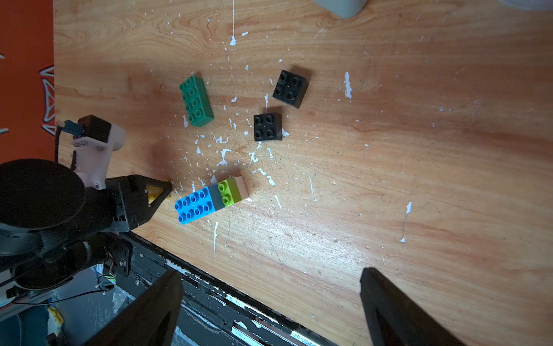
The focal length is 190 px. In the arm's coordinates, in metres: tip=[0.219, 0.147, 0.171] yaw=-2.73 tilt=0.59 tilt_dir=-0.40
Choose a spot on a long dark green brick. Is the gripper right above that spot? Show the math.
Long dark green brick: pixel (197, 101)
Going straight down, the gripper lands at: (325, 206)
Error right in the image ~ -0.182 m
Error up in the image ~ 0.132 m
Image right, in the arm's axes = (cos(yaw), sin(yaw)) = (cos(-2.73), sin(-2.73)) = (-0.916, -0.400)
Image up, in the arm's axes = (-sin(yaw), cos(yaw)) = (0.400, -0.916)
Move = error right * image right + error up * image up = -0.182 * (-0.916, -0.400) + 0.132 * (0.400, -0.916) = (0.220, -0.048) m
Goal = tip + move = (0.219, 0.147) + (0.220, -0.048) = (0.439, 0.099) m
Distance to move = sqrt(0.220**2 + (-0.048)**2) = 0.225 m
Lined up (within 0.02 m)? 0.225 >= 0.02, so no
